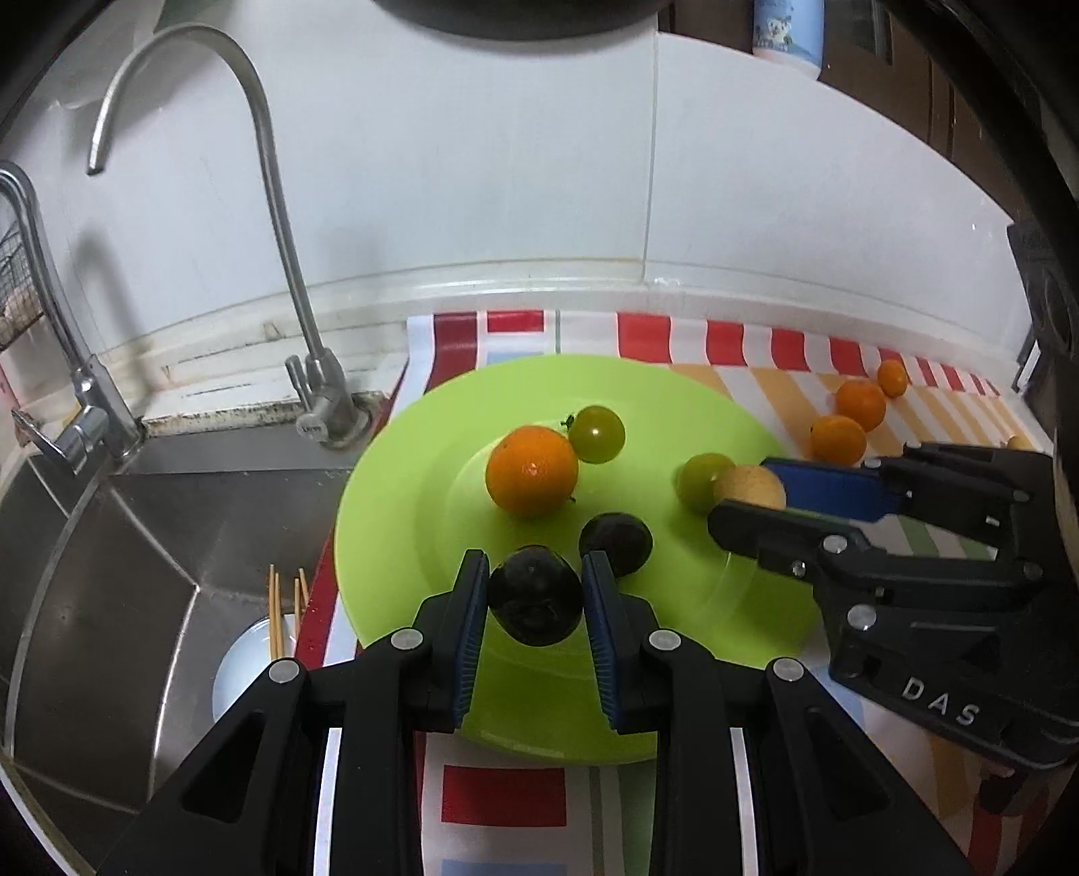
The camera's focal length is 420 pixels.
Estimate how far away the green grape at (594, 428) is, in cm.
21.0
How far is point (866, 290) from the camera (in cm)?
28.1
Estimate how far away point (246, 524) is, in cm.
21.3
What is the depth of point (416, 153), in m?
0.217
